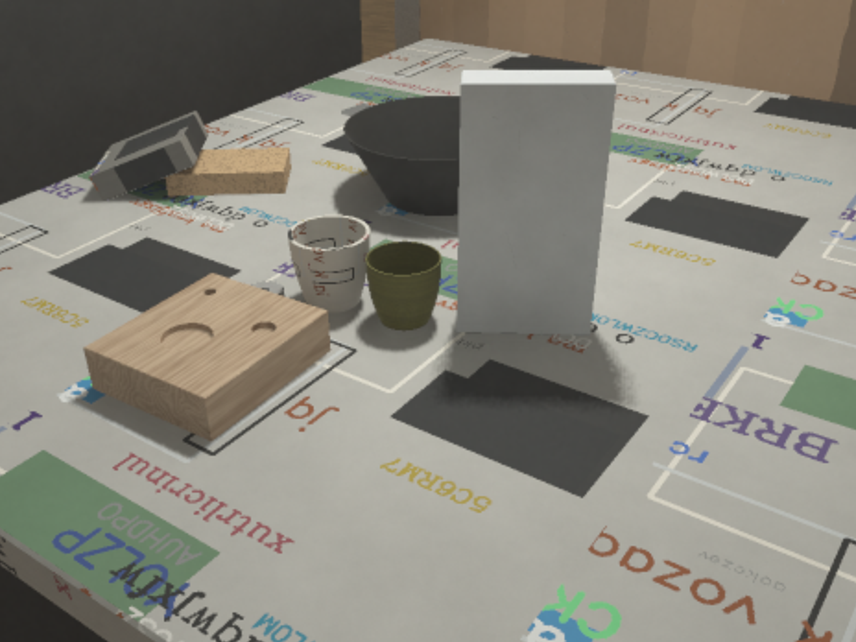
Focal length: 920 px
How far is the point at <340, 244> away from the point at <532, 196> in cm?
15

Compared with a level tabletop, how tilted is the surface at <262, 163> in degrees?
1

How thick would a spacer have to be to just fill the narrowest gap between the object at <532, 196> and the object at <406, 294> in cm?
1

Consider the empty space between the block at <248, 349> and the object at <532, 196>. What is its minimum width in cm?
8

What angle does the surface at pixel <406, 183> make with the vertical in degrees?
29

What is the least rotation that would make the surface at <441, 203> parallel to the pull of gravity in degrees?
29

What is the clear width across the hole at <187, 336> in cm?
3

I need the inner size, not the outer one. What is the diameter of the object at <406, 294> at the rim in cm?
5

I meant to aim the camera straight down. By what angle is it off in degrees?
59

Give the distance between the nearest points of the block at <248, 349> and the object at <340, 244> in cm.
3

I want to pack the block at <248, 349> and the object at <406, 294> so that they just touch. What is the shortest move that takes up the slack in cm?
4

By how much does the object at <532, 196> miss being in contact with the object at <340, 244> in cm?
6

